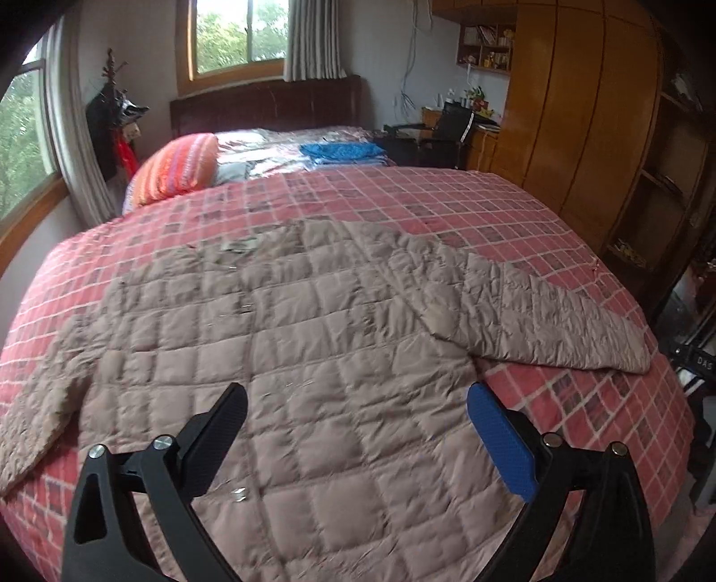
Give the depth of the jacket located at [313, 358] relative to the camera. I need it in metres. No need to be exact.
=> approx. 0.25 m
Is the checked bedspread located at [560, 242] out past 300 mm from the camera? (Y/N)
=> Y
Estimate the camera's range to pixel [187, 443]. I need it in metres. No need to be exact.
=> approx. 0.07 m
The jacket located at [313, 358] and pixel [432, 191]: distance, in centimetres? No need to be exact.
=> approx. 43 cm
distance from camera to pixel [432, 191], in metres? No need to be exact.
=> approx. 0.52 m
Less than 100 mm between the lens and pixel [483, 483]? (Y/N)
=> N
